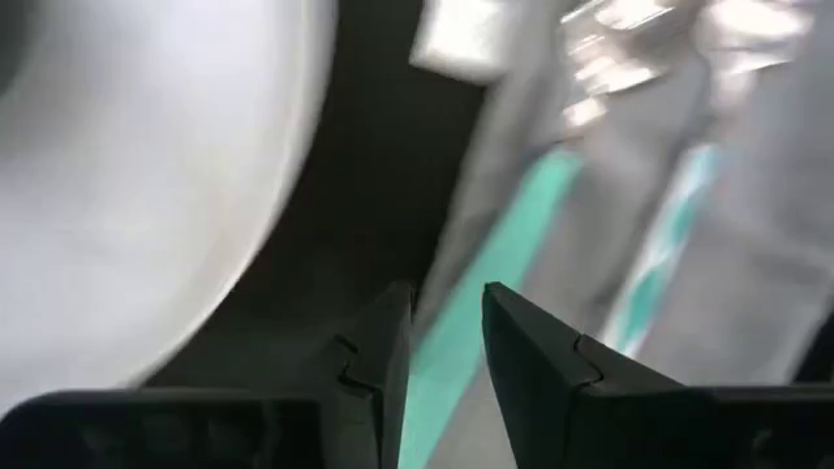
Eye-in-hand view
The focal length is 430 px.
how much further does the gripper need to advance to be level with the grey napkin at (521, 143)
approx. 0.048 m
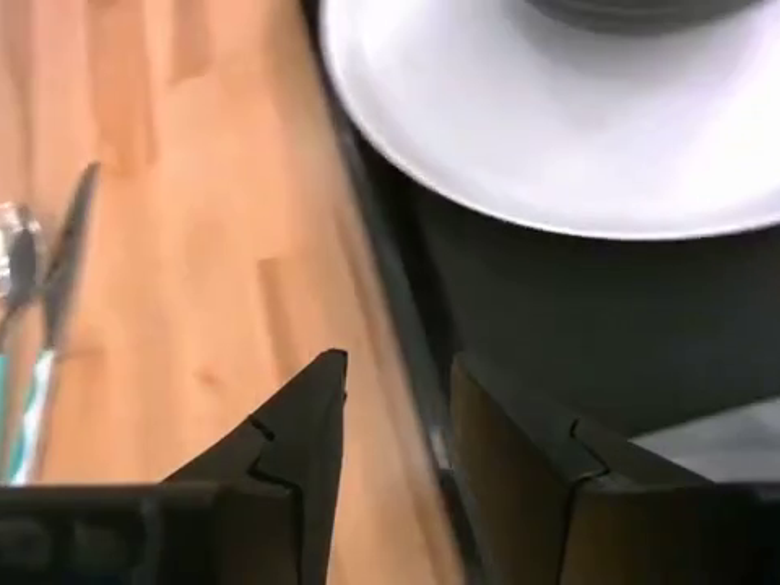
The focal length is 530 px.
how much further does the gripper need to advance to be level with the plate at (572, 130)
approx. 0.132 m
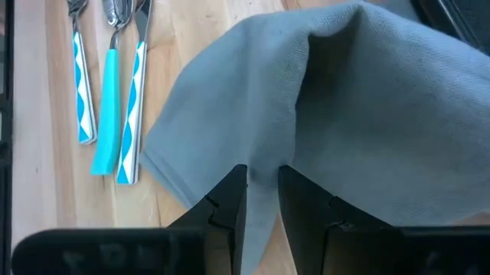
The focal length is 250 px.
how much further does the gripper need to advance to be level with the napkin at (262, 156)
approx. 0.009 m
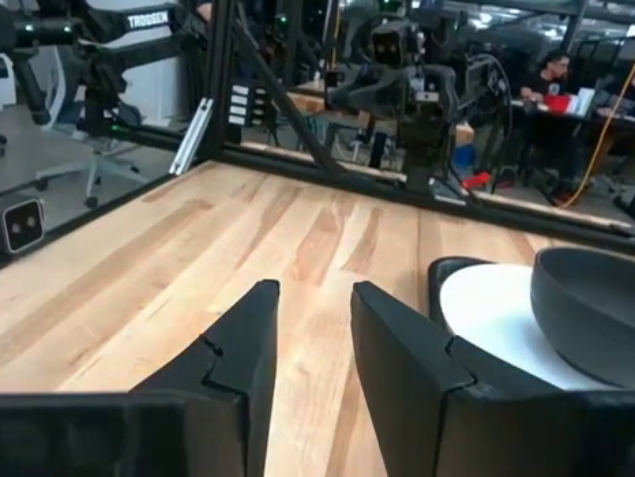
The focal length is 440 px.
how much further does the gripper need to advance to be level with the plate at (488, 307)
approx. 0.271 m
